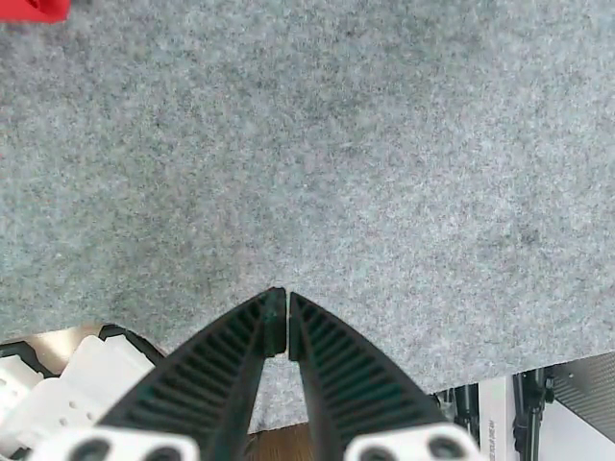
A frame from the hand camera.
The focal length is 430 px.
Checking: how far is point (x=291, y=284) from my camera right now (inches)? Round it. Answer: 10 in
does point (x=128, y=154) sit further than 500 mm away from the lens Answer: no
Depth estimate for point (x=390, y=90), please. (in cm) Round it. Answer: 25 cm
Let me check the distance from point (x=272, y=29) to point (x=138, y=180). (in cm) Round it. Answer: 11 cm
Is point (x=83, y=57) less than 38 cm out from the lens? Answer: yes
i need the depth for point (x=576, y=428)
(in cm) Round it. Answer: 91 cm
